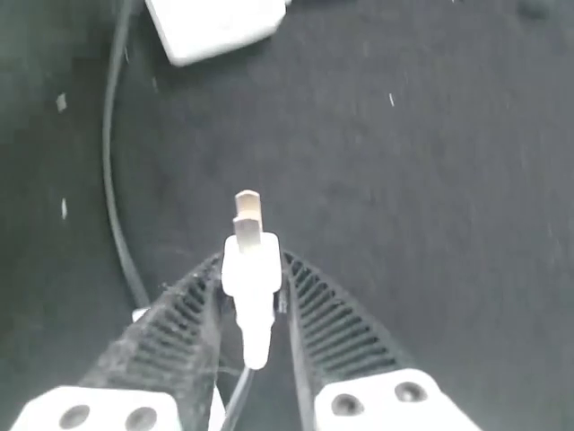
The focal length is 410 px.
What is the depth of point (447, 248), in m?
0.208
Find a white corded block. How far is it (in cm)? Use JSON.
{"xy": [198, 30], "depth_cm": 15.7}
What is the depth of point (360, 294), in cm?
19.3
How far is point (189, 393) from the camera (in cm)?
8.0
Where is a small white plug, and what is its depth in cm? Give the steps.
Location: (252, 255)
Opposite edges: (221, 280), (281, 280)
Apparent size = 281 − 221 = 60 px
Physical size ≈ 1.7 cm
Distance from the camera = focal length × physical size ÷ apparent size = 410 × 1.7 ÷ 60 = 11.6 cm
